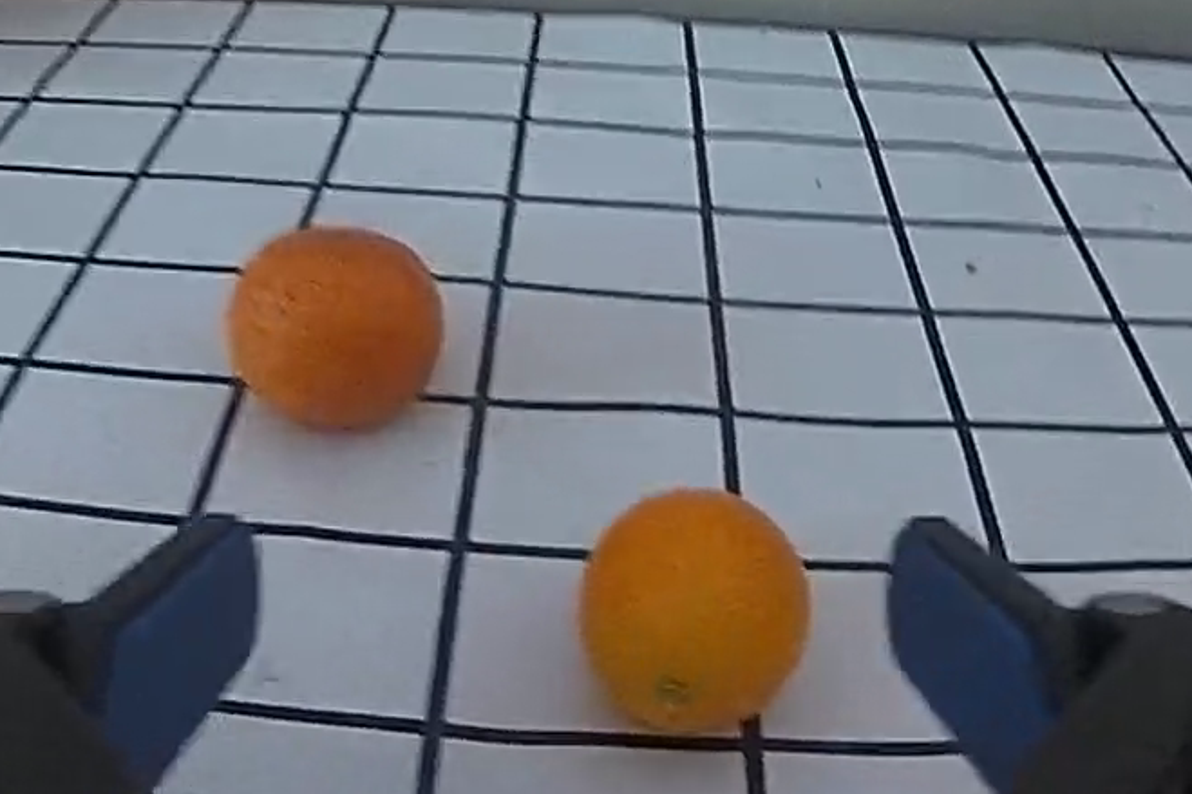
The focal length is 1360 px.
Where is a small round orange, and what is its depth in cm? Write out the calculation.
Location: (335, 310)
Edge pixels: (227, 329), (442, 329)
Apparent size = 442 - 227 = 215 px
True size ≈ 3.9 cm
Distance from the camera = focal length × true size / apparent size = 1360 × 3.9 / 215 = 24.7 cm
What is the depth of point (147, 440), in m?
0.242
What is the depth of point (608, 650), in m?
0.181
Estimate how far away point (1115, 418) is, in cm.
26.0
